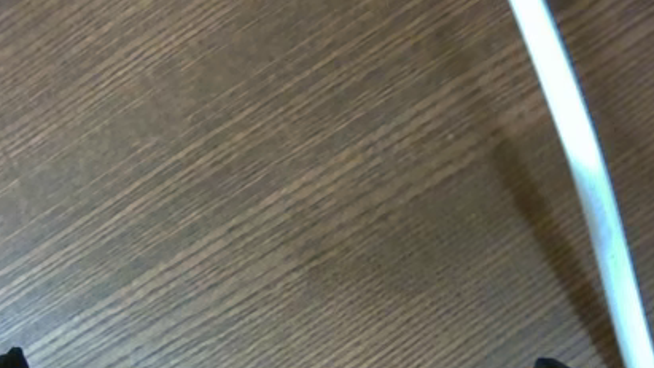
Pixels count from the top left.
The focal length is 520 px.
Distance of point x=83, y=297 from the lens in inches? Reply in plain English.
Maybe 6.4 inches.

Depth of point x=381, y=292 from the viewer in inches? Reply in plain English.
6.3 inches or so.

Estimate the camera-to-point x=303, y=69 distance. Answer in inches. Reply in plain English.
6.9 inches or so.

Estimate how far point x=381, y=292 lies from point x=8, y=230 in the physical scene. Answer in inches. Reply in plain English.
approx 5.0 inches

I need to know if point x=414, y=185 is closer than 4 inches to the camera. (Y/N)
N

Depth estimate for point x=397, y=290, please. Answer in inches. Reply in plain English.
About 6.3 inches from the camera.

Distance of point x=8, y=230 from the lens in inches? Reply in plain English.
Roughly 6.6 inches from the viewpoint.

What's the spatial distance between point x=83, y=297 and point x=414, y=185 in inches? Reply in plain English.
Best guess: 4.5 inches.

